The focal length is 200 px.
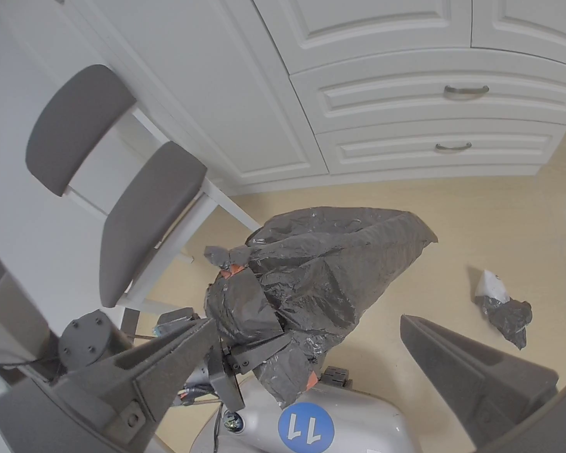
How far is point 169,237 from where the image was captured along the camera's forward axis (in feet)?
1.28

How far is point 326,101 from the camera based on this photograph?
427mm

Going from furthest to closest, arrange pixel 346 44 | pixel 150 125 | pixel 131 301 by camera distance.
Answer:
pixel 150 125 → pixel 131 301 → pixel 346 44

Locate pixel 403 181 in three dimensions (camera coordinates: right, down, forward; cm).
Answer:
(42.3, -15.8, 62.0)

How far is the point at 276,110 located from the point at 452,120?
0.46 meters

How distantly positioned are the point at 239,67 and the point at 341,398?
0.69 m

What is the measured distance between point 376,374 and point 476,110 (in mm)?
718

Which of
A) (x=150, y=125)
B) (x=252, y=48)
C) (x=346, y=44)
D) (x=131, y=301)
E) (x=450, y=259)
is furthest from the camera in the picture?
(x=150, y=125)

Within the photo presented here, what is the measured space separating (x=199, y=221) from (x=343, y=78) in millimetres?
443

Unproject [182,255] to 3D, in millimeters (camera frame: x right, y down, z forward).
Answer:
(-463, 131, 873)

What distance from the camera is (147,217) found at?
1.244 feet

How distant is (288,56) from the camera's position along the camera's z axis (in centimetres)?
34.3

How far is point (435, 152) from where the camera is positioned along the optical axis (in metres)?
0.47

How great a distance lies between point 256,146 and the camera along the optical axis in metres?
0.62

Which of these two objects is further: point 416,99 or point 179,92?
point 179,92

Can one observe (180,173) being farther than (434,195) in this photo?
No

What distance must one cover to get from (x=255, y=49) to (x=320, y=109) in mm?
210

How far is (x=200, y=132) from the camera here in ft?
1.96

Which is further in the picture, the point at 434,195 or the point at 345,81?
the point at 434,195

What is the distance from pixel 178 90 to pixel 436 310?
0.93m

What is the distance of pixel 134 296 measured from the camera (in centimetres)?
39.2

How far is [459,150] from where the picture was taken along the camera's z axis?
0.41 meters

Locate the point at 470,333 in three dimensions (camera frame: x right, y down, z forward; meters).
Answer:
(0.479, 0.287, 0.351)
